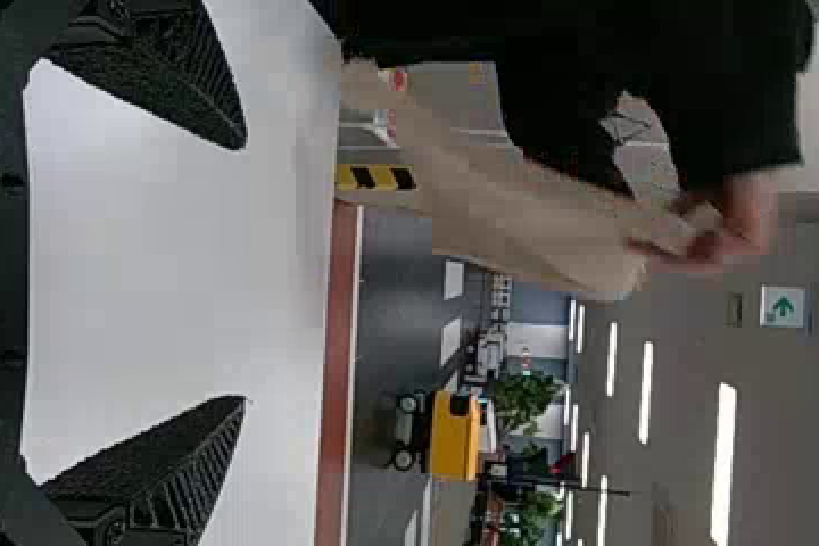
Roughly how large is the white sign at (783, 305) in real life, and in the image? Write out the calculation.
Physical span ~ 22.0 cm
Edges: (783, 287), (783, 326)
Span in the image = 326 - 287 = 39 px
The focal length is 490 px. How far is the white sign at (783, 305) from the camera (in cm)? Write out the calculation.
Depth = focal length * physical span / span in the image = 490 * 22.0 / 39 = 276.4 cm
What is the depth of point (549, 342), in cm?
1114.2
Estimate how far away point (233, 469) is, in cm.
42.7
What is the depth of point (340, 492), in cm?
312.2
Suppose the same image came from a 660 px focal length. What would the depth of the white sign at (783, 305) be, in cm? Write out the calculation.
Depth = focal length * physical span / span in the image = 660 * 22.0 / 39 = 372.3 cm
